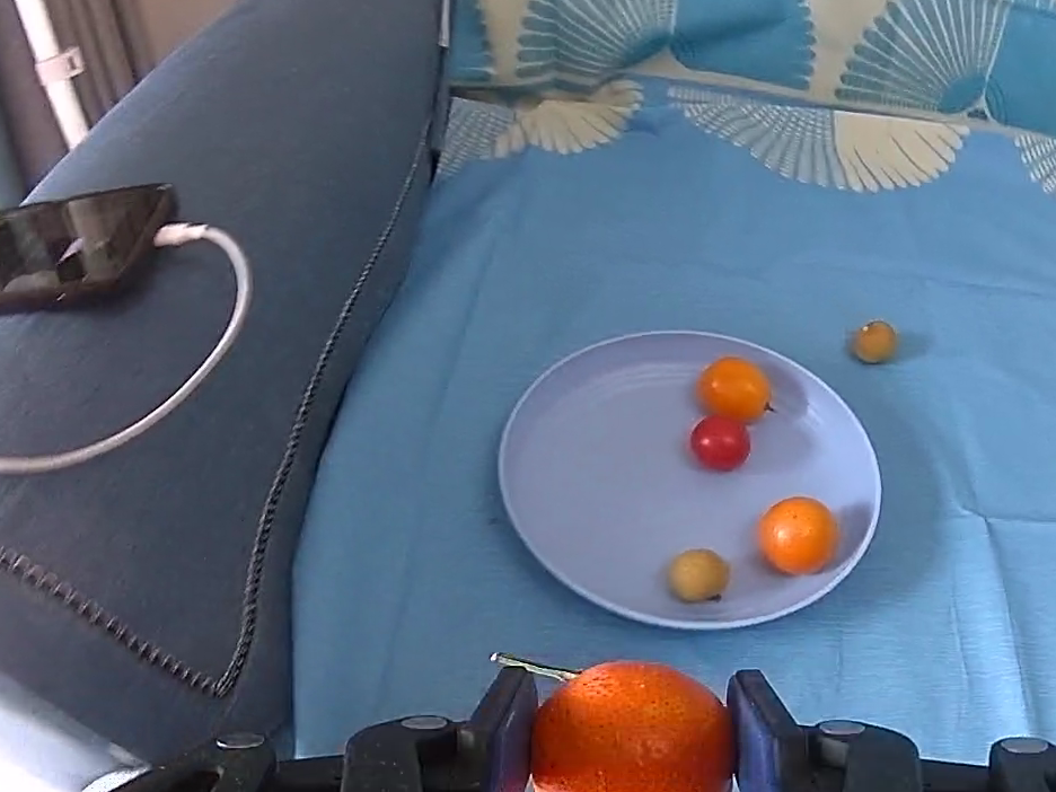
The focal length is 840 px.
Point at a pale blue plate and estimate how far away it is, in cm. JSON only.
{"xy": [606, 492], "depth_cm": 42.7}
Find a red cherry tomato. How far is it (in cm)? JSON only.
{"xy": [719, 441], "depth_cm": 43.0}
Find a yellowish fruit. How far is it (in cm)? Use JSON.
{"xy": [701, 574], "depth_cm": 38.3}
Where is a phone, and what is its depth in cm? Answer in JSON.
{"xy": [49, 253], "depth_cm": 29.2}
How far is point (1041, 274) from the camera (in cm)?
57.0
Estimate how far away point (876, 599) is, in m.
0.401
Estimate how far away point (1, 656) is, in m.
0.216
